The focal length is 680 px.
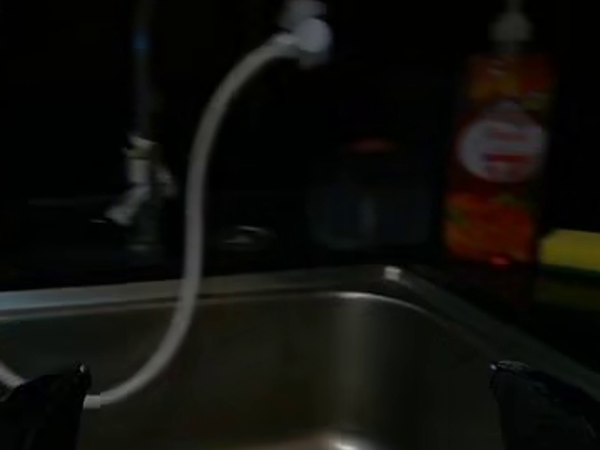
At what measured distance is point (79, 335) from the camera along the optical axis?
0.614 metres

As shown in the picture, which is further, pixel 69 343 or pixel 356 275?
pixel 356 275

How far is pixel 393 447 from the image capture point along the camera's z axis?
66.7 centimetres

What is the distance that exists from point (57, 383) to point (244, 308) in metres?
0.575

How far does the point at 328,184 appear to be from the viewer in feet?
2.390

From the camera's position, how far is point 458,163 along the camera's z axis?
0.689 meters

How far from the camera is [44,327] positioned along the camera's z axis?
1.973ft

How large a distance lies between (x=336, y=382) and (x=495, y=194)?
244 millimetres

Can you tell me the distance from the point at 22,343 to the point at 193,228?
0.193 metres

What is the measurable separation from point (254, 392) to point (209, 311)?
10.0 cm

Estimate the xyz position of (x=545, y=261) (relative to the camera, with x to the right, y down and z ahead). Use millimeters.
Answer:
(237, 37, 676)

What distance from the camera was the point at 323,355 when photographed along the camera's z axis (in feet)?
2.264

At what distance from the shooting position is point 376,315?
680 millimetres

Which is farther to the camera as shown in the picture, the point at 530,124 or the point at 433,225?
the point at 433,225

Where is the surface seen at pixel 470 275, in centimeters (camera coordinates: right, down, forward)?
(16.4, 5.0, 66.9)

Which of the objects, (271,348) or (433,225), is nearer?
(271,348)

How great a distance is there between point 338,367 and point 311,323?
0.055 metres

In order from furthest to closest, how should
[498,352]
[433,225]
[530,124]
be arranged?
[433,225] → [530,124] → [498,352]

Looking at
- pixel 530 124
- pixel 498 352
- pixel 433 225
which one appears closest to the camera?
pixel 498 352

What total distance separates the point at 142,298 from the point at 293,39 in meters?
0.275

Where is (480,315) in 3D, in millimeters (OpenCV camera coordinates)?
(158, 80, 605)

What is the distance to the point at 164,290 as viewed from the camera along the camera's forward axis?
2.123ft

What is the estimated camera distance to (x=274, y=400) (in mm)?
686
